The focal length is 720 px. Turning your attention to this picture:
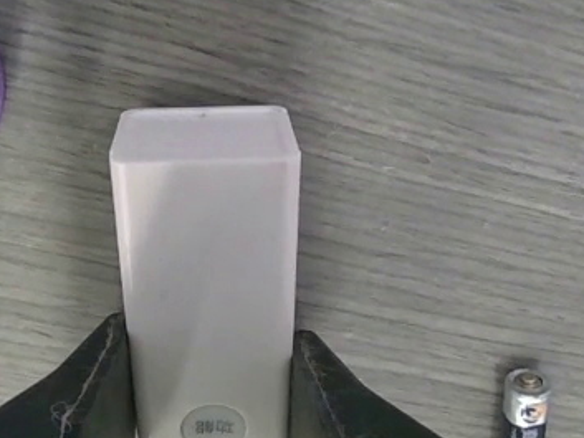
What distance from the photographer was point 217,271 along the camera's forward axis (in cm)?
11.7

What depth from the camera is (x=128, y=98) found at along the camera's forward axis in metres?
0.132

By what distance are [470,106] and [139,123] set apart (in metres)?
0.063

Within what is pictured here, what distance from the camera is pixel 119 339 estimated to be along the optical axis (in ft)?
0.406

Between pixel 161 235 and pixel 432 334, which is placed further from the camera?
pixel 432 334

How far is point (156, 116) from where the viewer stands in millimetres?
122

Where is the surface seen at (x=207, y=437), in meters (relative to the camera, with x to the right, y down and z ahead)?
(-0.016, 0.041, 0.132)

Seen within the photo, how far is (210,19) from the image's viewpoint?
0.128 meters

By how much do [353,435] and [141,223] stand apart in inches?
1.89

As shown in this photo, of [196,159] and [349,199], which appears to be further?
[349,199]

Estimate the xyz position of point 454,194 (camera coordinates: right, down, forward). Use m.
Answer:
(0.032, -0.005, 0.149)

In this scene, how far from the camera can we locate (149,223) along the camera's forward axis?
11.3 centimetres

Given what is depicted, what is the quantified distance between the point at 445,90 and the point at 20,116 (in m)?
0.080

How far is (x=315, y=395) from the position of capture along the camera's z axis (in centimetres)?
10.3

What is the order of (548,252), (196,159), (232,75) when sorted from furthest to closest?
(548,252)
(232,75)
(196,159)

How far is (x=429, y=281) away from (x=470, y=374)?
0.029 meters

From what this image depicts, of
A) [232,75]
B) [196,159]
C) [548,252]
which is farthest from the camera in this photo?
[548,252]

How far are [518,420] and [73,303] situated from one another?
105 millimetres

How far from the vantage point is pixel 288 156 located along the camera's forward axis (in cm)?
11.1

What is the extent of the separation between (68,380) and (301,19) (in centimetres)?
7.4

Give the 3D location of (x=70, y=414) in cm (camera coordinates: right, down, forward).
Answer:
(-2.9, 2.5, 9.0)

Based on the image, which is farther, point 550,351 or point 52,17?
point 550,351

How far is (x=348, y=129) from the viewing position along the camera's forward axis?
0.459ft
